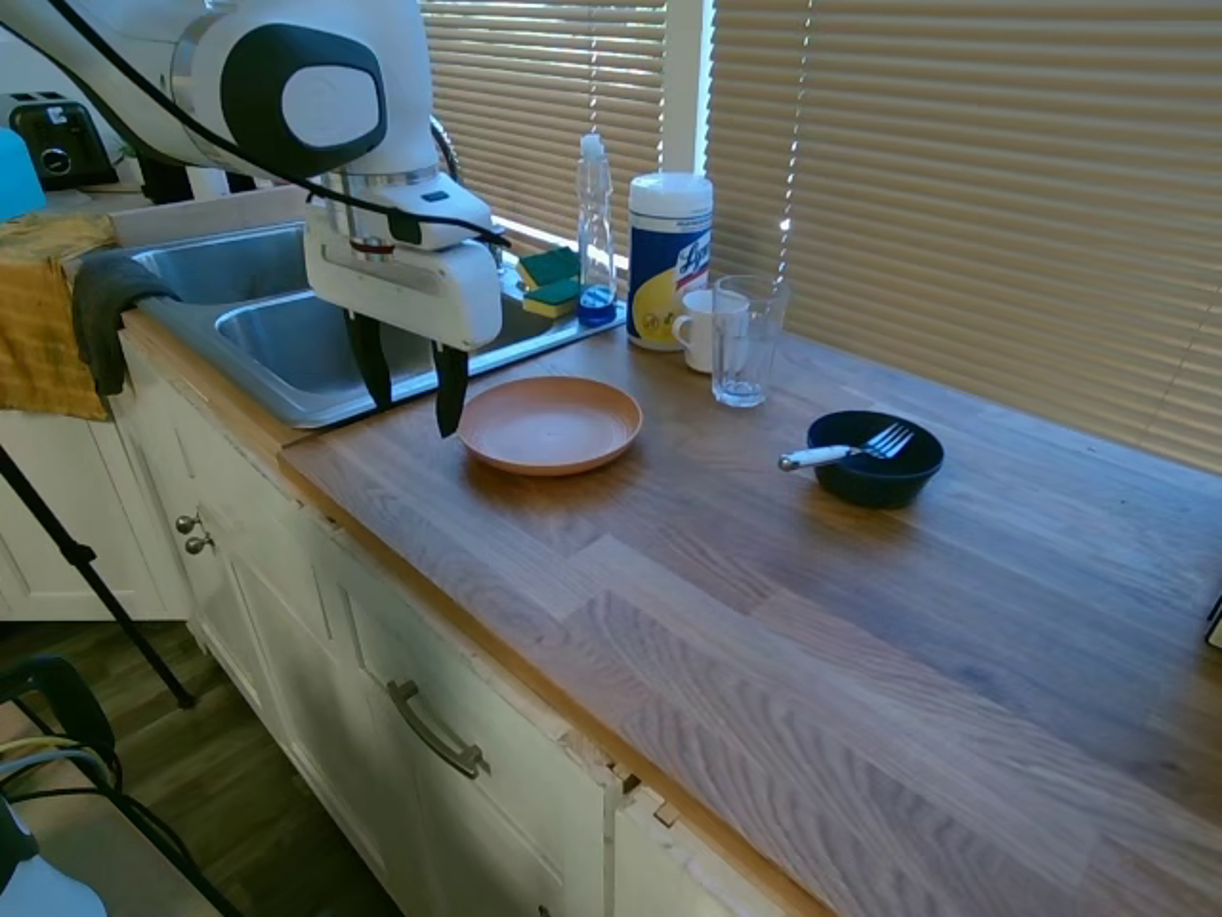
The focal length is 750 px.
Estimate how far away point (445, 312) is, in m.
0.56
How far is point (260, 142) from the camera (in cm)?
43.3
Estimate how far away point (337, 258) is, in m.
0.62
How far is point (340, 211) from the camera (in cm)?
54.2
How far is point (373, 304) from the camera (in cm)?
60.9
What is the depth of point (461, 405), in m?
0.64
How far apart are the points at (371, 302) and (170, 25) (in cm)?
22.1
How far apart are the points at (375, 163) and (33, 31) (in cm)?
19.2
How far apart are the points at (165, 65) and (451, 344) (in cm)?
24.6
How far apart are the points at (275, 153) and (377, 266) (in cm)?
15.2
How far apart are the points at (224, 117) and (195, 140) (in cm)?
4.4
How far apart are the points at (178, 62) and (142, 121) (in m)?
0.06
